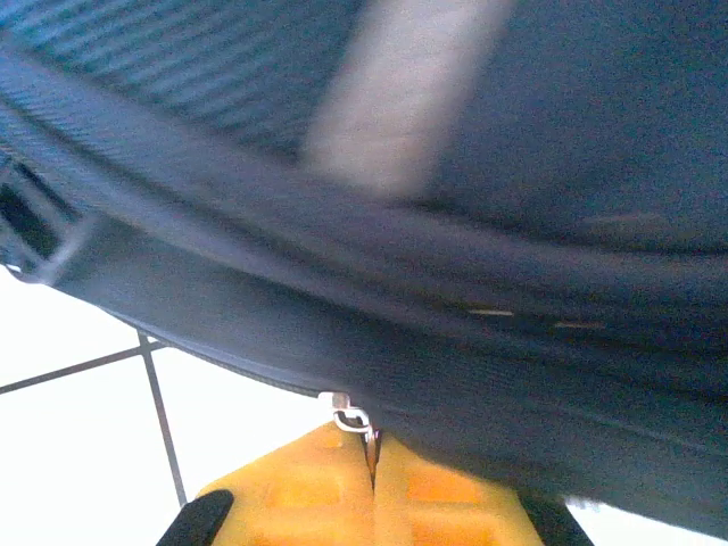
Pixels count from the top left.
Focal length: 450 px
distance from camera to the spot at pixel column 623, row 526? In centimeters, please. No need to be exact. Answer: about 11 cm
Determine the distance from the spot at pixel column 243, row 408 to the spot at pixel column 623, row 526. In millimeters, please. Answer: about 106 mm
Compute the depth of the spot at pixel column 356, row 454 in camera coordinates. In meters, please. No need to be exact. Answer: about 0.07 m
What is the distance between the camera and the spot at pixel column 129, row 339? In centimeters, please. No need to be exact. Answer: about 15 cm
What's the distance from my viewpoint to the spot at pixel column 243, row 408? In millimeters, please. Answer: about 137 mm
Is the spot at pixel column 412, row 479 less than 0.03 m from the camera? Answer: no
